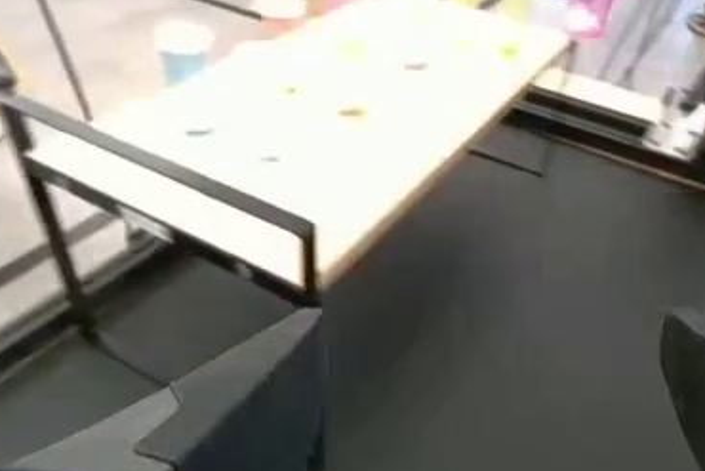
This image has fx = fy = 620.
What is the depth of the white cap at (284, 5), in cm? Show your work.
True size ≈ 3.3 cm
Edges: (254, 1), (305, 8)
Size in pixels = √((305 - 254)² + (8 - 1)²) = 51 px
Distance from the camera = focal length × true size / size in pixels = 620 × 3.3 / 51 = 40.1 cm
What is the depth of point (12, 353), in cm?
40.2
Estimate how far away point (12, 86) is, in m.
2.44
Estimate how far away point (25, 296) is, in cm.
160.0
